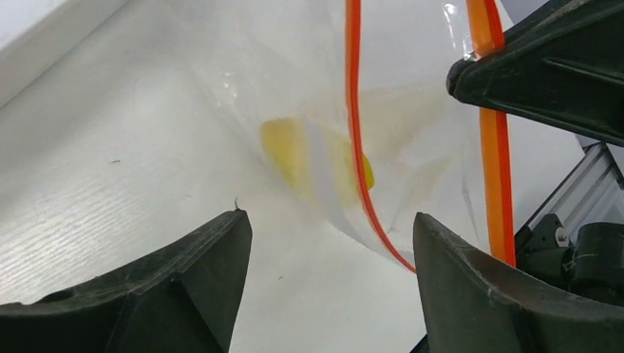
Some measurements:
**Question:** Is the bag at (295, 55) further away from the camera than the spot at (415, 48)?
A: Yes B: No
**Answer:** B

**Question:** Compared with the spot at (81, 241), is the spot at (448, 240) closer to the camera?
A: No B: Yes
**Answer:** B

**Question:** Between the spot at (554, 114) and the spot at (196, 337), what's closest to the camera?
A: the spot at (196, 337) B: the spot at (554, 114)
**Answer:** A

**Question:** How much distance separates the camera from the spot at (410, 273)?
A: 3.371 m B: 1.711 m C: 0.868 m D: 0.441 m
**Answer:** D

